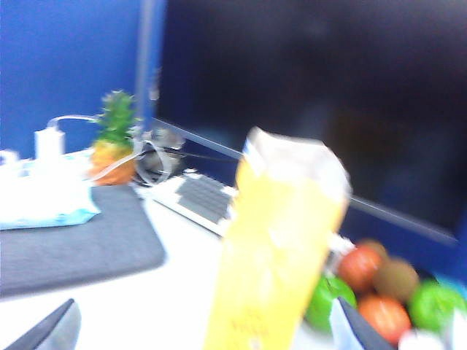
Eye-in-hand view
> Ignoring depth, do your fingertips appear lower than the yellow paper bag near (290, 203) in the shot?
Yes.
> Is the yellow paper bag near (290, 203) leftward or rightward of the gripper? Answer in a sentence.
To bring the tool in line with the yellow paper bag near (290, 203), nudge it right.
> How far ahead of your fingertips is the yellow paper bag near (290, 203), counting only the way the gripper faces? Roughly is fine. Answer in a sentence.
Counting only the direction the gripper points, the yellow paper bag near (290, 203) is ahead of the jaw tips by 0.19 meters.
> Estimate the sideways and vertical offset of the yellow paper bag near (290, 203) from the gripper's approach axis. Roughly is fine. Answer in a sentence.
In the gripper's own frame, pointing the fingers straight at the yellow paper bag near (290, 203) calls for a shift of 0.05 meters to the right and 0.10 meters down.
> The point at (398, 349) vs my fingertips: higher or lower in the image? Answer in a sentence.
The point at (398, 349) is lower in the image.
